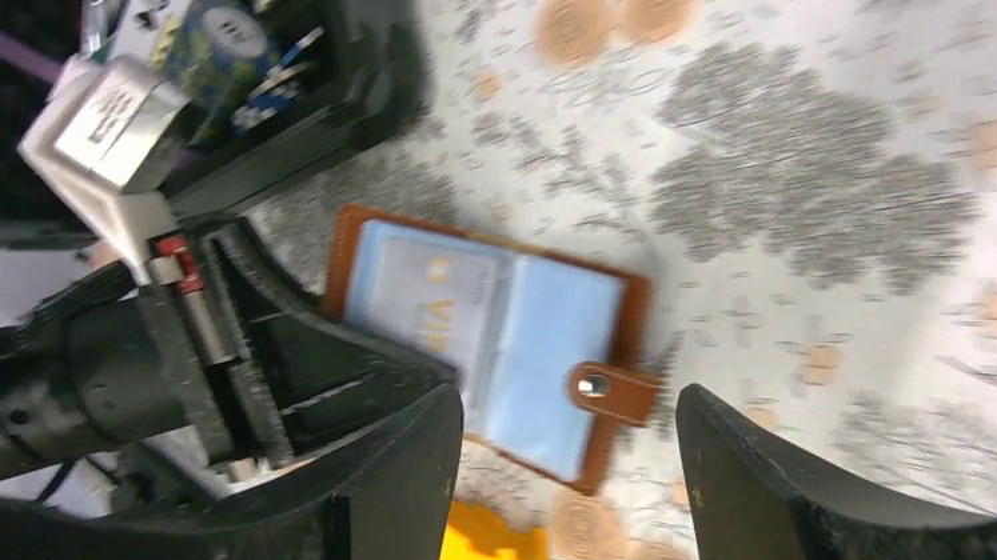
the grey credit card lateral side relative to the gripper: left
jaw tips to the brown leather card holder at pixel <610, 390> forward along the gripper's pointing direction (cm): 5.2
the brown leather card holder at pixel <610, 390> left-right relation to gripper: right
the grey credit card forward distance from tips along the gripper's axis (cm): 10.5
